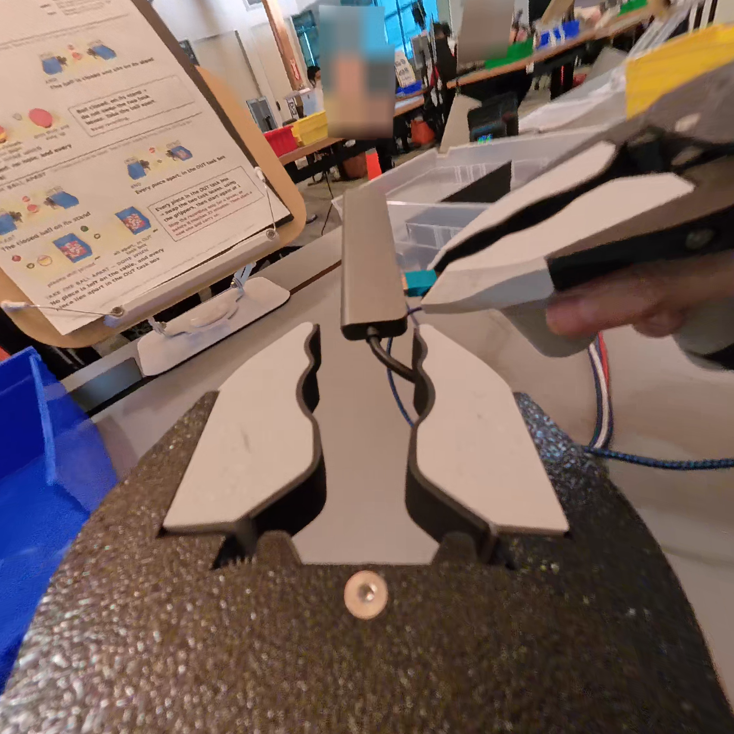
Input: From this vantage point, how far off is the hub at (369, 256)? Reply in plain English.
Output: Depth: 164 millimetres.
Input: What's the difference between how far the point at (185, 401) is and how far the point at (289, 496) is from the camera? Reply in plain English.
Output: That's about 322 millimetres.
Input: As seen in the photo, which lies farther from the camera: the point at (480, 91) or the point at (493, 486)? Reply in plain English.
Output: The point at (480, 91), by depth.
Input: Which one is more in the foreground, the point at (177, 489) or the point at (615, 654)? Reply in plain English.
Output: It's the point at (615, 654).
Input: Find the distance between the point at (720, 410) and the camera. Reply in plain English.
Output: About 209 millimetres from the camera.
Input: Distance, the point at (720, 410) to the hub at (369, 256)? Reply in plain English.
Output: Estimated: 230 millimetres.
